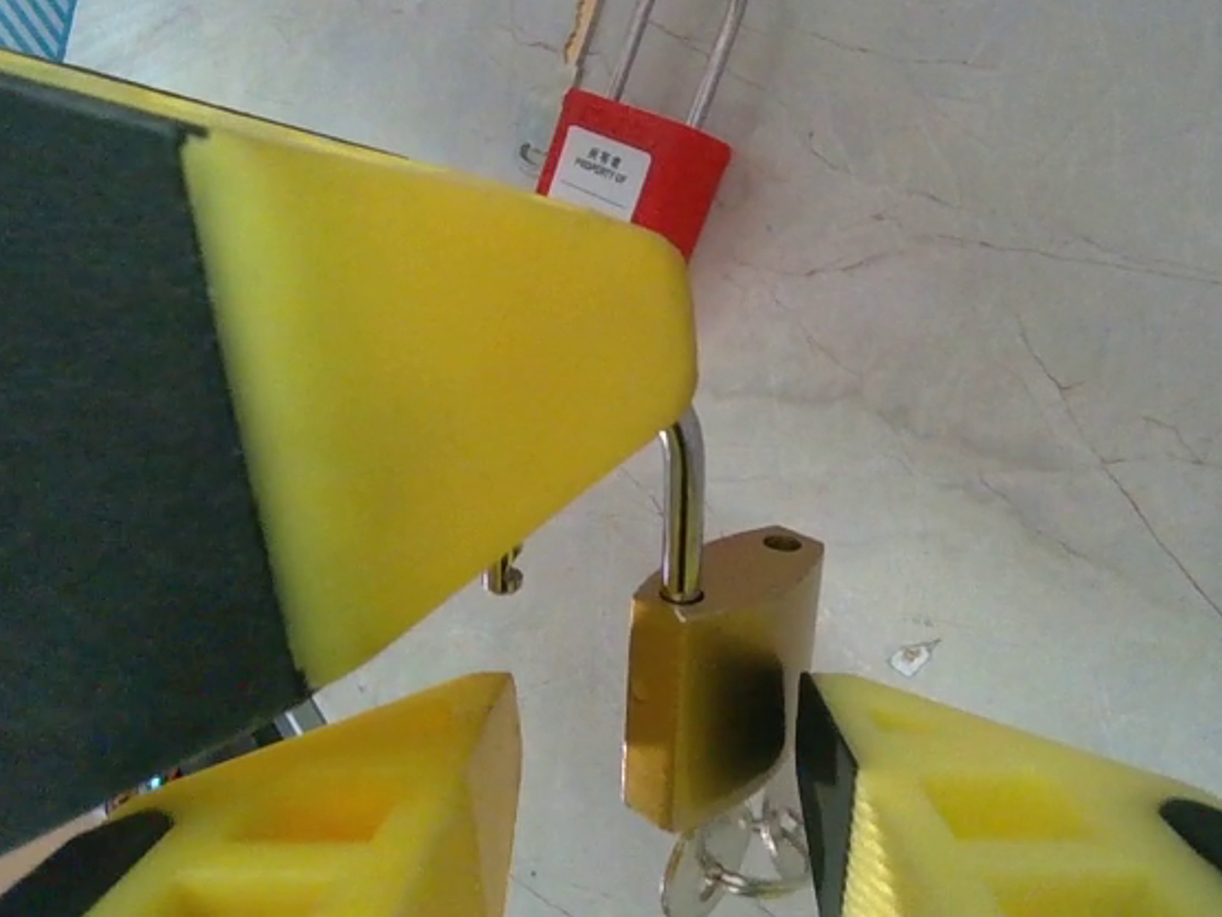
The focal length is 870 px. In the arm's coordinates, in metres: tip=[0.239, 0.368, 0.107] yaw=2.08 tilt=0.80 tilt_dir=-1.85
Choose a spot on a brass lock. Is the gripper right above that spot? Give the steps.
Brass lock: pixel (711, 706)
Going straight down, the gripper lands at: (658, 718)
Offset right in the image ≈ 0.008 m
Offset up in the image ≈ 0.002 m
Image right, in the arm's axes = (cos(yaw), sin(yaw)) = (cos(2.08), sin(2.08)) = (-0.487, 0.873)
Image up, in the arm's axes = (-sin(yaw), cos(yaw)) = (-0.873, -0.487)
Move = offset right × image right + offset up × image up = 0.008 × (-0.487, 0.873) + 0.002 × (-0.873, -0.487) = (-0.006, 0.006) m
Target = tip + move = (0.239, 0.368) + (-0.006, 0.006) = (0.233, 0.374) m
Distance to move = √((-0.006)² + 0.006²) = 0.008 m
Lined up (within 0.02 m)? 0.008 < 0.02, so yes
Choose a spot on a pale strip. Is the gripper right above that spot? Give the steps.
Pale strip: pixel (585, 16)
Going straight down, the gripper lands at: (658, 718)
Offset right in the image ≈ -0.087 m
Offset up in the image ≈ 0.145 m
Image right, in the arm's axes = (cos(yaw), sin(yaw)) = (cos(2.08), sin(2.08)) = (-0.487, 0.873)
Image up, in the arm's axes = (-sin(yaw), cos(yaw)) = (-0.873, -0.487)
Move = offset right × image right + offset up × image up = -0.087 × (-0.487, 0.873) + 0.145 × (-0.873, -0.487) = (-0.084, -0.147) m
Target = tip + move = (0.239, 0.368) + (-0.084, -0.147) = (0.155, 0.221) m
Distance to move = √((-0.084)² + (-0.147)²) = 0.169 m
Lined up (within 0.02 m)? 0.169 ≥ 0.02, so no
